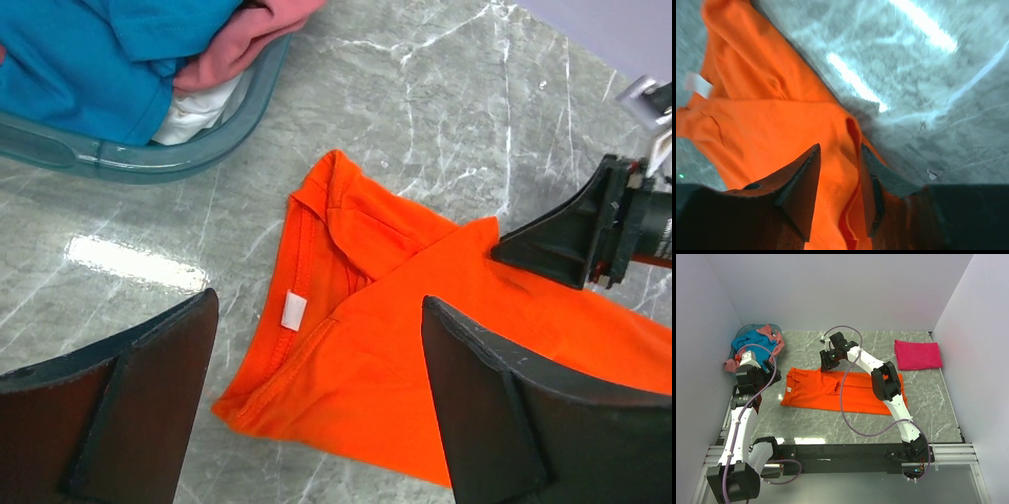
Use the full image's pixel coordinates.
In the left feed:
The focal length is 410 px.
**Question:** left or right of the jaws: the white neck label seen at [295, 309]
**Answer:** Left

**Question:** how far do the fingers have to go forward to get to the white neck label seen at [295, 309]
Measure in centimetres.
**Answer:** About 8.8 centimeters

